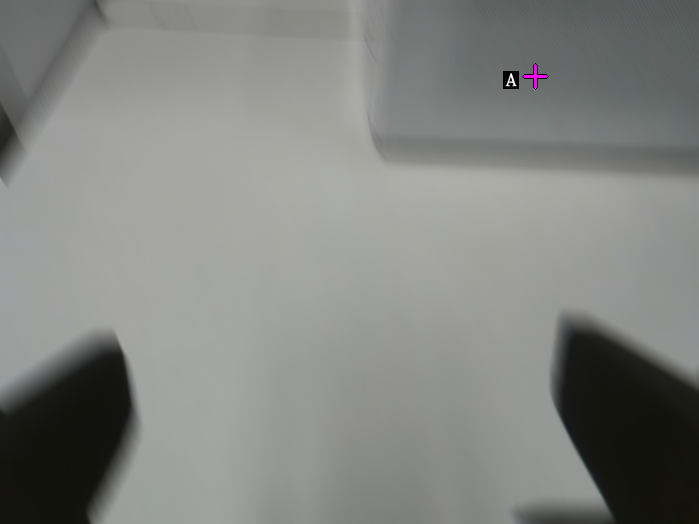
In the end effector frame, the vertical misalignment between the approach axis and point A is 3.6 cm up.
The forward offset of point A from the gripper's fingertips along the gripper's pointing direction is 39.4 cm.
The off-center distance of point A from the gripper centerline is 17.2 cm right.
